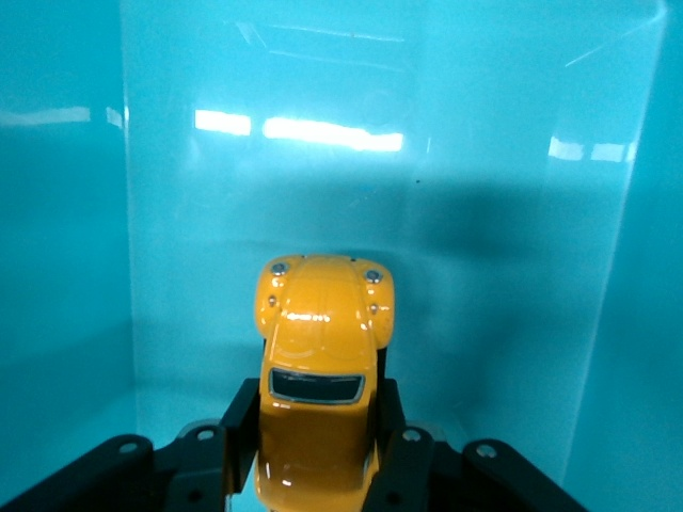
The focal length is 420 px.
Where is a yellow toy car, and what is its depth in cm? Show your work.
Location: (323, 306)
Edges: (260, 383), (376, 383)
Size in the image = 376 - 260 = 116 px
True size: about 3.8 cm
Distance = focal length * true size / size in the image = 420 * 3.8 / 116 = 13.8 cm
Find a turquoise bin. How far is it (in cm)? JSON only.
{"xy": [126, 306], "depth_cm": 20.0}
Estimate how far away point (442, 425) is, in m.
0.206
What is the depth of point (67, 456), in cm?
17.4
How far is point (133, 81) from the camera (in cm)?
18.4
